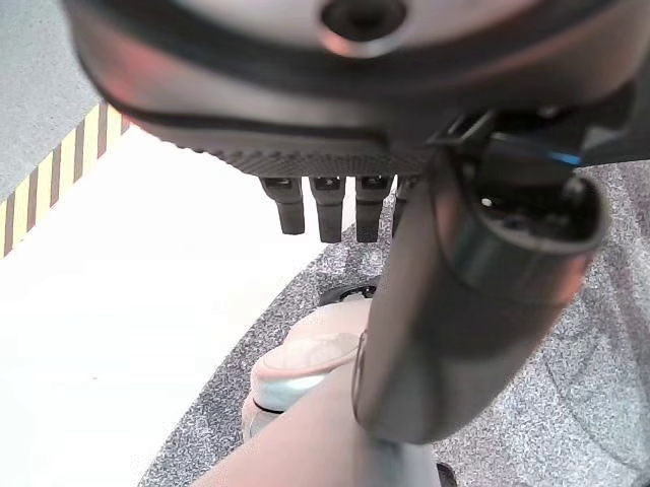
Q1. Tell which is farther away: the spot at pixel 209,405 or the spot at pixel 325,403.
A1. The spot at pixel 209,405

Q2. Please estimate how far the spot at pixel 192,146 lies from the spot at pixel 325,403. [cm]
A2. Approx. 10.8cm

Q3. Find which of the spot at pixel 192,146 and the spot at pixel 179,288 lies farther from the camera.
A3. The spot at pixel 179,288

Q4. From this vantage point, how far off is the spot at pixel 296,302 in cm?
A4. Approx. 51.9cm

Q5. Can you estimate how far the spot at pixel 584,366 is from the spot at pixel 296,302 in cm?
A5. Approx. 48.2cm

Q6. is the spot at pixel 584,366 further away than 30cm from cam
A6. Yes

